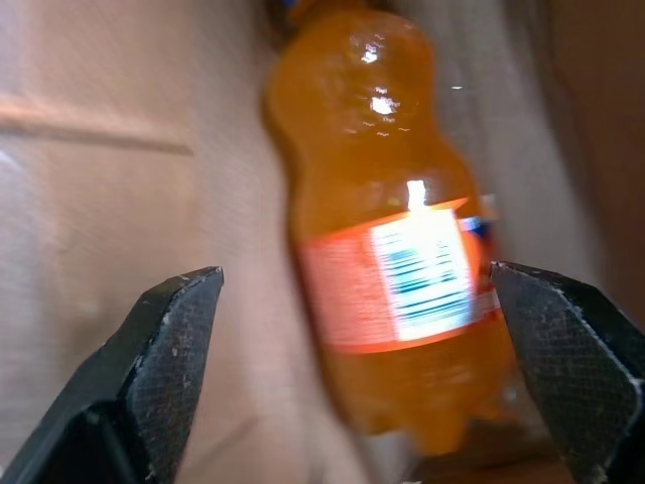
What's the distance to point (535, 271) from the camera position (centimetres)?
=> 8.9 centimetres
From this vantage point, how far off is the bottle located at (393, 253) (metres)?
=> 0.113 metres
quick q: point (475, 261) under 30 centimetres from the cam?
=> yes
